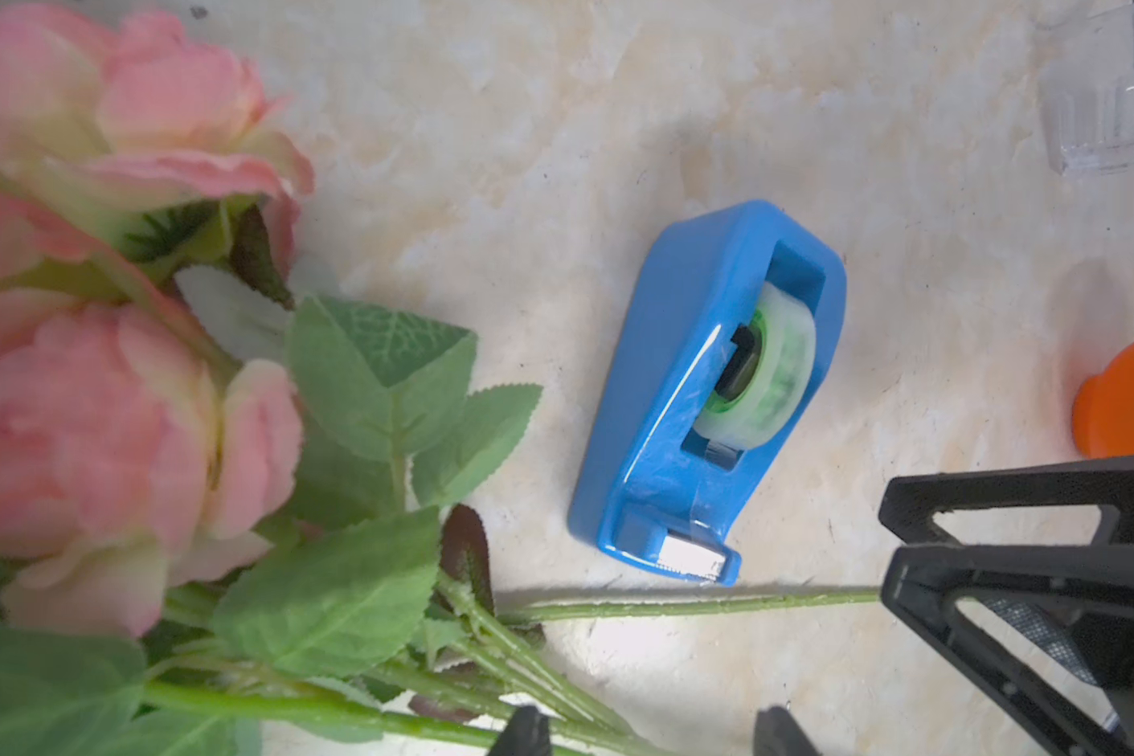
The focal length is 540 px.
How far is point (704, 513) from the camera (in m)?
0.18
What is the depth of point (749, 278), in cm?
15.8
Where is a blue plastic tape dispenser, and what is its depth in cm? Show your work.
Position in the image: (734, 321)
Endpoints: (650, 571), (772, 206)
Size in pixels = √((772 − 650)² + (571 − 206)²) = 385 px
Actual size ≈ 10.9 cm
Distance from the camera = focal length × actual size ÷ size in pixels = 540 × 10.9 ÷ 385 = 15.3 cm
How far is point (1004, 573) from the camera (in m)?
0.11
